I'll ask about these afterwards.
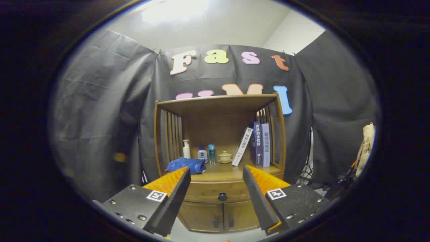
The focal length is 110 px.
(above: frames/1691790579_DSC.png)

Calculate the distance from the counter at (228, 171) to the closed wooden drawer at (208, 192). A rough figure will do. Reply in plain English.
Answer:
Between the counter at (228, 171) and the closed wooden drawer at (208, 192), the distance is 167 mm.
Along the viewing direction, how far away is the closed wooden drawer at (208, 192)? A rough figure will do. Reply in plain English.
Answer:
Judging by eye, the closed wooden drawer at (208, 192) is 377 mm from the camera.
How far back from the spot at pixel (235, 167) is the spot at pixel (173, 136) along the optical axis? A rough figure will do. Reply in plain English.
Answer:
Measured from the camera, the spot at pixel (173, 136) sits behind the spot at pixel (235, 167) by 82 mm.
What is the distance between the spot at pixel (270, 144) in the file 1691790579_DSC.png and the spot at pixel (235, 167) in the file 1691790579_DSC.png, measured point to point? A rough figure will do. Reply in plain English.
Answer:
Taking depth into account, the spot at pixel (270, 144) in the file 1691790579_DSC.png and the spot at pixel (235, 167) in the file 1691790579_DSC.png are 229 mm apart.
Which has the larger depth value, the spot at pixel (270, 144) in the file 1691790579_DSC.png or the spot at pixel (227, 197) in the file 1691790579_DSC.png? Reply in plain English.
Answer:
Between the spot at pixel (270, 144) in the file 1691790579_DSC.png and the spot at pixel (227, 197) in the file 1691790579_DSC.png, the more distant from the lens is the spot at pixel (270, 144) in the file 1691790579_DSC.png.
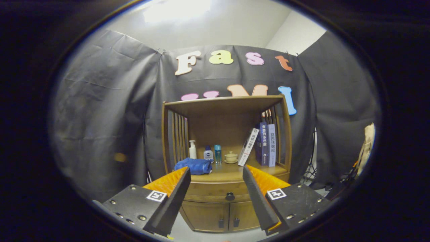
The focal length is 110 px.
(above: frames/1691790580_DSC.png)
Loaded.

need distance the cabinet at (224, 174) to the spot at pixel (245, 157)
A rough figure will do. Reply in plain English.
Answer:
The distance separating the cabinet at (224, 174) and the spot at pixel (245, 157) is roughly 167 mm.
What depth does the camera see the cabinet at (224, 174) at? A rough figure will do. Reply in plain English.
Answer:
From the lens, the cabinet at (224, 174) is about 472 mm away.
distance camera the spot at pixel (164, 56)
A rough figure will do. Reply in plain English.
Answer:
Measured from the camera, the spot at pixel (164, 56) is 918 mm away.
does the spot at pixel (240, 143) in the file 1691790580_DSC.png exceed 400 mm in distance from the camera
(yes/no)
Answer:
Yes.
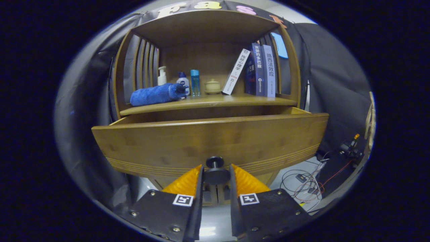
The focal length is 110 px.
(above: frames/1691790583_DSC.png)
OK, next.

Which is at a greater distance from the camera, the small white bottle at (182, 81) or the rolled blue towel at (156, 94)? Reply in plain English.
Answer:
Ranking the small white bottle at (182, 81) and the rolled blue towel at (156, 94) by depth, the farther comes out as the small white bottle.
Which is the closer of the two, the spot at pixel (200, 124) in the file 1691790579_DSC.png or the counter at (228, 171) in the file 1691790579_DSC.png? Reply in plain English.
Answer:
Of the spot at pixel (200, 124) in the file 1691790579_DSC.png and the counter at (228, 171) in the file 1691790579_DSC.png, the camera is closer to the counter at (228, 171) in the file 1691790579_DSC.png.
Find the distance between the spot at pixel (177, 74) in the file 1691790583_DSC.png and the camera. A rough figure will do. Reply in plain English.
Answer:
Measured from the camera, the spot at pixel (177, 74) in the file 1691790583_DSC.png is 509 mm away.
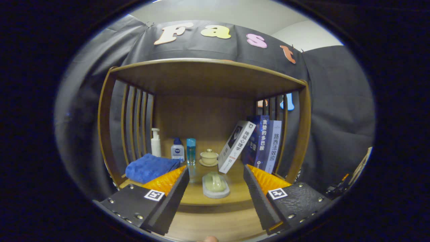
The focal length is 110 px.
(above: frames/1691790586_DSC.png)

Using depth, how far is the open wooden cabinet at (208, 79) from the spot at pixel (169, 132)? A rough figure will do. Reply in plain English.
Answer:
The open wooden cabinet at (208, 79) and the spot at pixel (169, 132) are 367 mm apart.
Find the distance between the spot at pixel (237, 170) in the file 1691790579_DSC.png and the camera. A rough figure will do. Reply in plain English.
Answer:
The distance between the lens and the spot at pixel (237, 170) in the file 1691790579_DSC.png is 498 mm.
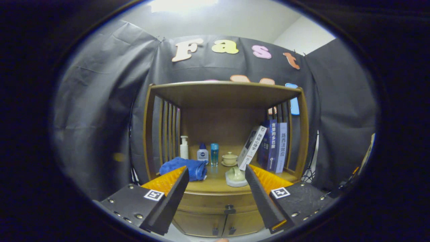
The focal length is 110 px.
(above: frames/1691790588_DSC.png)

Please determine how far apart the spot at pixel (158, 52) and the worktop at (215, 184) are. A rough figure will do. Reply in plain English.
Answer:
The estimated distance from the worktop at (215, 184) to the spot at pixel (158, 52) is 1182 mm.
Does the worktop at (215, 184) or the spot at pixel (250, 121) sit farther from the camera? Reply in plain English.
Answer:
Given the worktop at (215, 184) and the spot at pixel (250, 121), the farther one from the lens is the spot at pixel (250, 121).
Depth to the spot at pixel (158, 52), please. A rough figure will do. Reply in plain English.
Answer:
The camera sees the spot at pixel (158, 52) at a depth of 667 mm.
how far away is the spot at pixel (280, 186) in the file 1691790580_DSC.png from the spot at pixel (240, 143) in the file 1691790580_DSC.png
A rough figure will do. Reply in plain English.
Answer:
Measured in 3D, the distance from the spot at pixel (240, 143) in the file 1691790580_DSC.png to the spot at pixel (280, 186) in the file 1691790580_DSC.png is 691 mm.
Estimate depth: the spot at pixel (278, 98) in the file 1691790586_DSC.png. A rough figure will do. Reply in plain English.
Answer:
The camera is separated from the spot at pixel (278, 98) in the file 1691790586_DSC.png by 371 mm.
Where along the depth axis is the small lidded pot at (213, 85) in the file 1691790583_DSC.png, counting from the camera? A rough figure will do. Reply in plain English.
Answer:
Relative to the camera, the small lidded pot at (213, 85) in the file 1691790583_DSC.png sits at a depth of 453 mm.
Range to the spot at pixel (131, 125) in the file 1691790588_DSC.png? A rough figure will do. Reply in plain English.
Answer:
From where the picture was taken, the spot at pixel (131, 125) in the file 1691790588_DSC.png is about 575 mm away.
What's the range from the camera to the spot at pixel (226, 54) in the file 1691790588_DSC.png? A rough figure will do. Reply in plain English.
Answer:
Looking through the camera, the spot at pixel (226, 54) in the file 1691790588_DSC.png is about 756 mm away.
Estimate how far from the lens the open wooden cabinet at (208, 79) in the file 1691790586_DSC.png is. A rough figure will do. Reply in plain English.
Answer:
The estimated depth of the open wooden cabinet at (208, 79) in the file 1691790586_DSC.png from the camera is 298 mm.
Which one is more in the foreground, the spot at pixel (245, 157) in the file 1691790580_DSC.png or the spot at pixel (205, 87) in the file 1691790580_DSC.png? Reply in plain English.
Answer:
The nearer to the camera, of the spot at pixel (245, 157) in the file 1691790580_DSC.png and the spot at pixel (205, 87) in the file 1691790580_DSC.png, is the spot at pixel (245, 157) in the file 1691790580_DSC.png.
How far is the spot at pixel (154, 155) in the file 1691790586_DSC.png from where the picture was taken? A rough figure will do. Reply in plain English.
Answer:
Measured from the camera, the spot at pixel (154, 155) in the file 1691790586_DSC.png is 419 mm away.
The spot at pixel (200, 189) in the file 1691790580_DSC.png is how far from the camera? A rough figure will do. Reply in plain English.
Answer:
The distance between the lens and the spot at pixel (200, 189) in the file 1691790580_DSC.png is 391 mm.
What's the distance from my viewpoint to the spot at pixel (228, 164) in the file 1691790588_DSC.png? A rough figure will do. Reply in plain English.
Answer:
Relative to the camera, the spot at pixel (228, 164) in the file 1691790588_DSC.png sits at a depth of 526 mm.
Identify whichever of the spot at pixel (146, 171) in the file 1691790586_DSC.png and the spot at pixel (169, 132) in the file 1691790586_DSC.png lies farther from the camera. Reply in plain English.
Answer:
Comparing the spot at pixel (169, 132) in the file 1691790586_DSC.png and the spot at pixel (146, 171) in the file 1691790586_DSC.png, the more distant object is the spot at pixel (169, 132) in the file 1691790586_DSC.png.
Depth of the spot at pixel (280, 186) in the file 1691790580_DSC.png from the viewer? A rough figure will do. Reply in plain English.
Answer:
The camera sees the spot at pixel (280, 186) in the file 1691790580_DSC.png at a depth of 75 mm.
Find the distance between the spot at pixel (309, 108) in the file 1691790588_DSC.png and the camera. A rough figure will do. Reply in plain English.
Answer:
The z-distance from the camera to the spot at pixel (309, 108) in the file 1691790588_DSC.png is 735 mm.
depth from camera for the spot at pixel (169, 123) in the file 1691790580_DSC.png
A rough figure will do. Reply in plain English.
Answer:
The spot at pixel (169, 123) in the file 1691790580_DSC.png lies at roughly 823 mm from the camera.
